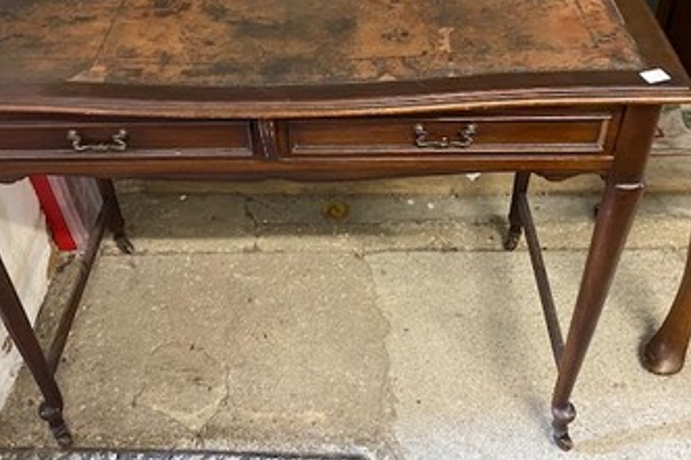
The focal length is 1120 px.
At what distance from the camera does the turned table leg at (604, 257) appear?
Looks like 1.44 m.
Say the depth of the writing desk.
Close to 1.36 m.
